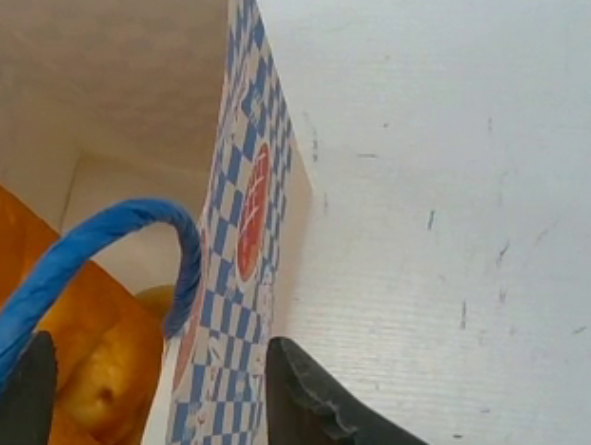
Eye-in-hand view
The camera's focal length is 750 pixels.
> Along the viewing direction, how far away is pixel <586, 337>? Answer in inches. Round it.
Approx. 18 inches
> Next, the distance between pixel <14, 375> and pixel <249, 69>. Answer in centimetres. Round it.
Approx. 15 centimetres
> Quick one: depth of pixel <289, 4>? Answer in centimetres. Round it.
Approx. 50 centimetres
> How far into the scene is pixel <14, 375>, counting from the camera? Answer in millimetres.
Approx. 110 millimetres
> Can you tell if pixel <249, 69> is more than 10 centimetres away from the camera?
Yep
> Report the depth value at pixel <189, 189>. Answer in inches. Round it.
Approx. 18 inches
